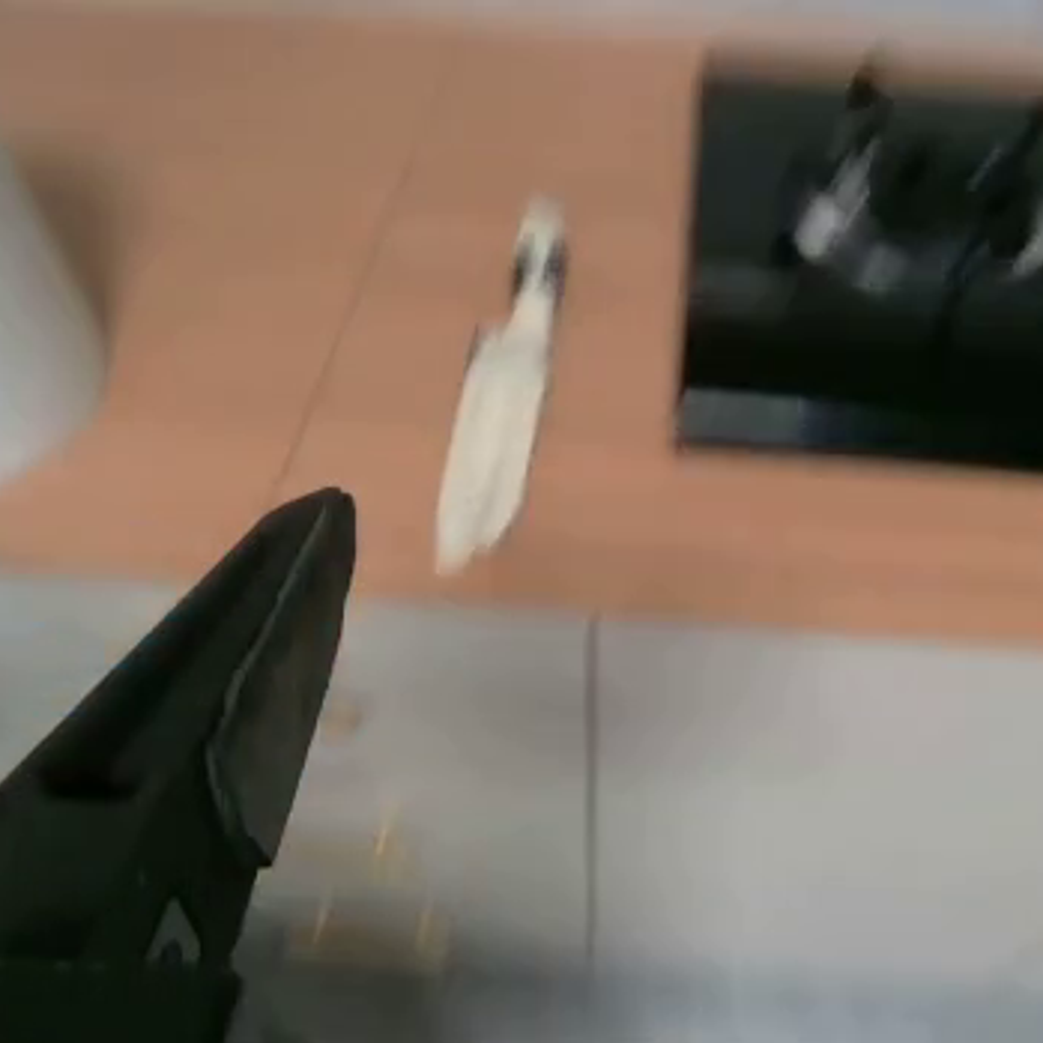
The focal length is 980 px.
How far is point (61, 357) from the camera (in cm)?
47.7
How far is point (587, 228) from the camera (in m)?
0.605
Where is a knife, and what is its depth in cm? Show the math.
Position in the image: (497, 434)
Endpoints: (464, 380), (546, 397)
Size in pixels = sqrt((546 - 464)^2 + (397 - 380)^2) = 84 px
True size: about 4.5 cm
Depth = focal length * true size / size in pixels = 980 * 4.5 / 84 = 52.5 cm
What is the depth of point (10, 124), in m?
0.632
